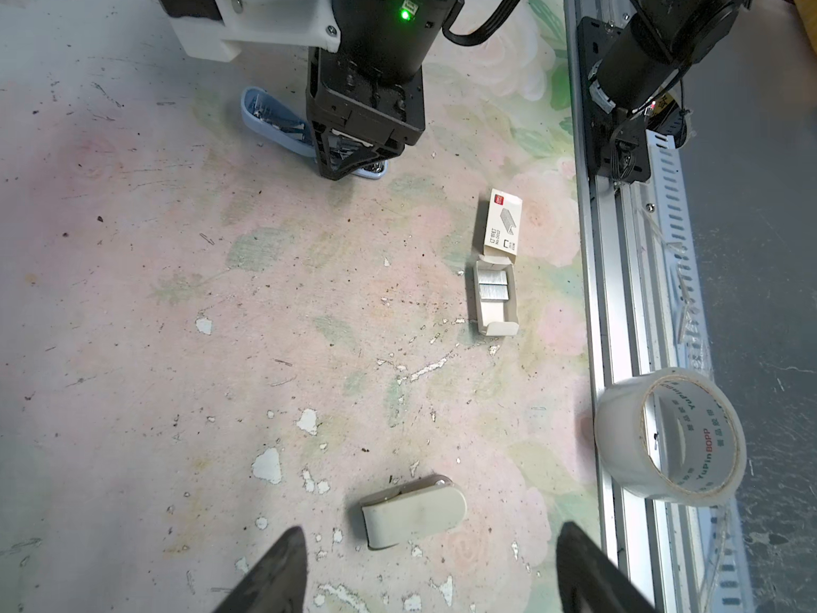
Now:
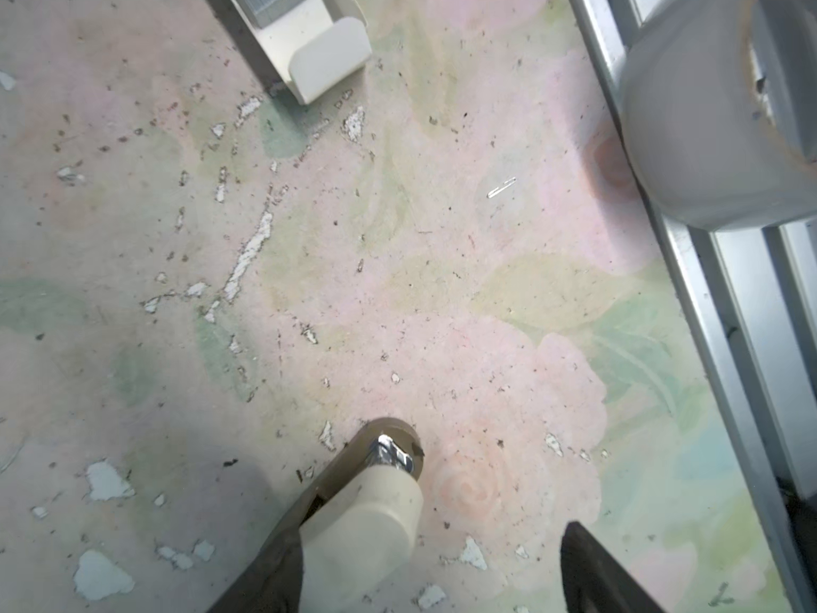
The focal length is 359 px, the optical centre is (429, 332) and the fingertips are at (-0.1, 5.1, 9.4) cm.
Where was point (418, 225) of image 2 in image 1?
[499, 401]
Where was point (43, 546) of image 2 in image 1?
[257, 431]
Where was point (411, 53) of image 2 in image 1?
[525, 340]
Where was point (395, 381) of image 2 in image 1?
[457, 462]
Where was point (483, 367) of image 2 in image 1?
[499, 483]
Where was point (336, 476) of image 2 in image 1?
[412, 487]
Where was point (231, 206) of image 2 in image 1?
[433, 347]
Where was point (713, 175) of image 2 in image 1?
[625, 455]
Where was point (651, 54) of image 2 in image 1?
[613, 397]
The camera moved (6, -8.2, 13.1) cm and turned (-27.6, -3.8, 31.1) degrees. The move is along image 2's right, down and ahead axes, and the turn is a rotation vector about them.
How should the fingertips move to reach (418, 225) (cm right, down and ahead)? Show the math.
Same point in image 1: (499, 401)
Lens distortion: small
Without the rotation = (499, 401) rotated by (27.6, 3.8, -31.1) degrees = (506, 175)
Parallax in x = 506 - 418 = 88 px
Pixels from centre = 506 - 429 = 77 px
Depth = (focal length × move right - pixels from centre × move ahead) / parallax = (359 × 6 - 77 × 13.1) / 88 = (2154 - 1008.7) / 88 = 1145.3 / 88 = 13.0 cm
Right of the camera ≈ -0.4 cm
Down from the camera ≈ -3.6 cm
Offset = (right, down, depth) - fingertips = (-0.4, -3.6, 13.0) - (-0.1, 5.1, 9.4) = (-0.3, -8.7, 3.6) cm
Between the fingers? no
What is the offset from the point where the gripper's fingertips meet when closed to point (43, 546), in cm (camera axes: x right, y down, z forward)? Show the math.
Same point in image 1: (257, 431)
Lens distortion: small
Without the rotation = (257, 431) rotated by (27.6, 3.8, -31.1) degrees = (319, 325)
Parallax in x = 319 - 43 = 276 px
Pixels from centre = 319 - 429 = -110 px
Depth = (focal length × move right - pixels from centre × move ahead) / parallax = (359 × 6 - (-110) × 13.1) / 276 = (2154 - (-1441)) / 276 = 3595 / 276 = 13.0 cm
Right of the camera ≈ -14.1 cm
Down from the camera ≈ 7.2 cm
Offset = (right, down, depth) - fingertips = (-14.1, 7.2, 13.0) - (-0.1, 5.1, 9.4) = (-14.0, 2.1, 3.6) cm
Between the fingers? no
